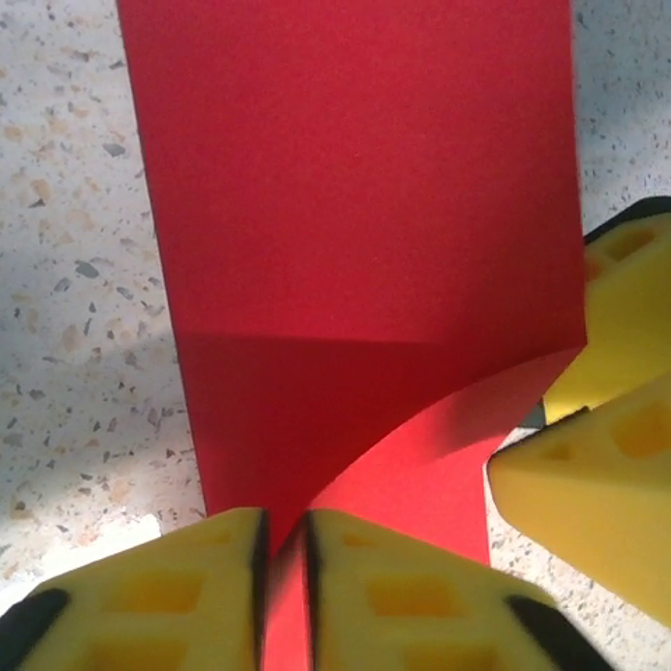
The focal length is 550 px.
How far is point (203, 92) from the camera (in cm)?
11.6
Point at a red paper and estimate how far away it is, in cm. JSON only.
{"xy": [361, 161], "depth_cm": 11.4}
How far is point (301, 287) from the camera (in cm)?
11.9
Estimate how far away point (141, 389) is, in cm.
12.3
